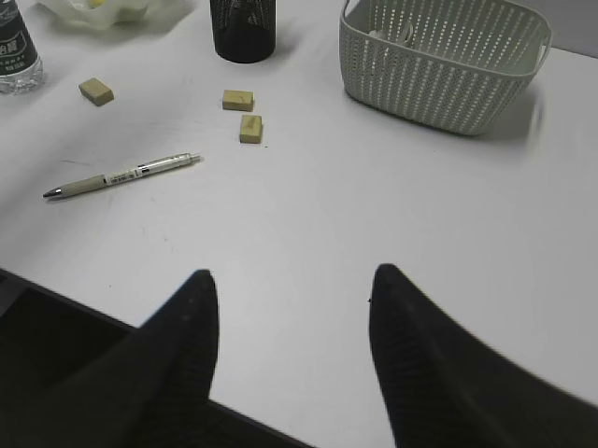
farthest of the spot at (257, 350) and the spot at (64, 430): spot at (257, 350)
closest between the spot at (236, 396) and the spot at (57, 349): spot at (236, 396)
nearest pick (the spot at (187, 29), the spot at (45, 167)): spot at (45, 167)
